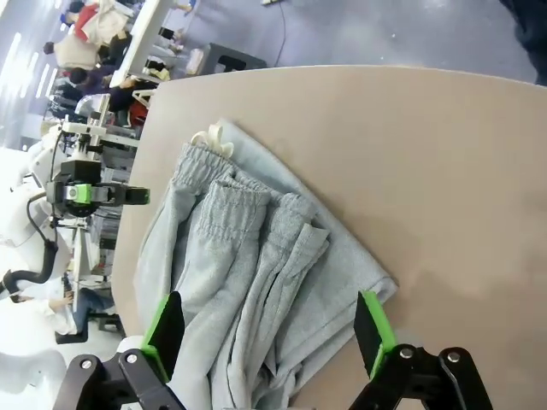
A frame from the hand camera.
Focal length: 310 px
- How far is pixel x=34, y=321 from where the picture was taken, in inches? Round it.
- ~91 inches
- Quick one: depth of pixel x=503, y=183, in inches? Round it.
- ~6 inches
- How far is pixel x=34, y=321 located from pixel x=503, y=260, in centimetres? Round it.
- ~351 centimetres
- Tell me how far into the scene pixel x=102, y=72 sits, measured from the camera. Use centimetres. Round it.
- ~270 centimetres
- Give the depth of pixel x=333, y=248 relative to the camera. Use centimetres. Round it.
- ~23 centimetres
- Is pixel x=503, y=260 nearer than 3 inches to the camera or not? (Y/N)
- N
